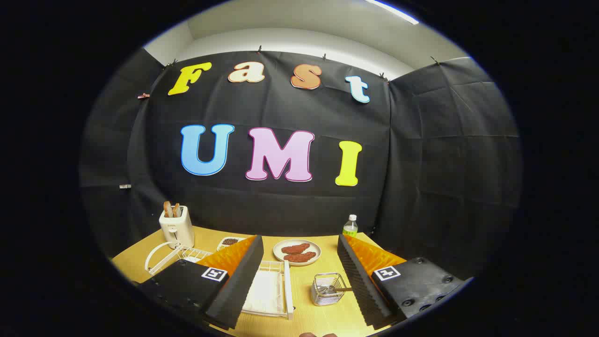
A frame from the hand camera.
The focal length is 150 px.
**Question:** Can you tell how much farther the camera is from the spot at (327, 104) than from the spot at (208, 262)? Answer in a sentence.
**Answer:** Seen from the camera, the spot at (327, 104) lies further off than the spot at (208, 262) by about 30 in.

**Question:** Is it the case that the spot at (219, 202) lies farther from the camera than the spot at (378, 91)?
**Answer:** No

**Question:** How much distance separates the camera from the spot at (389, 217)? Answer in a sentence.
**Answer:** Looking through the camera, the spot at (389, 217) is about 36 in away.

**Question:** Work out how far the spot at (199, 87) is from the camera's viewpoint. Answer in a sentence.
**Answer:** From where the picture was taken, the spot at (199, 87) is about 24 in away.

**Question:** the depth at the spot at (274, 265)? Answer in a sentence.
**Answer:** The z-distance from the camera to the spot at (274, 265) is 19 in.

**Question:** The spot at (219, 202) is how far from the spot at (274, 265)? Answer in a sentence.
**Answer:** Between the spot at (274, 265) and the spot at (219, 202), the distance is 19 in.

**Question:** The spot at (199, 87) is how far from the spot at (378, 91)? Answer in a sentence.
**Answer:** The distance from the spot at (378, 91) to the spot at (199, 87) is 50 in.

